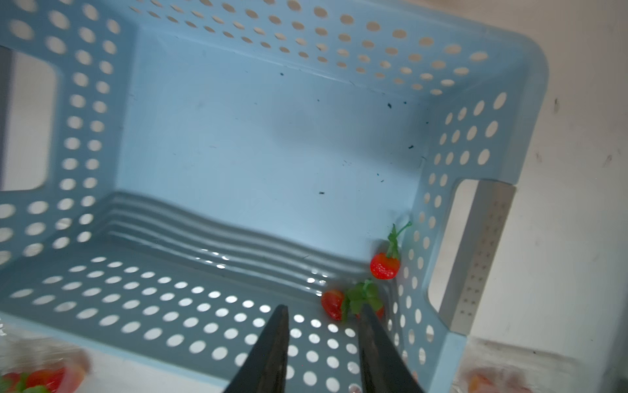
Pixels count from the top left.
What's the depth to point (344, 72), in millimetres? 173 millimetres
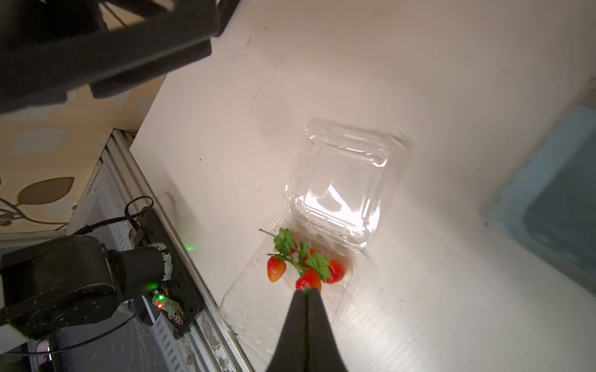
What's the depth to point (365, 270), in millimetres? 206 millimetres
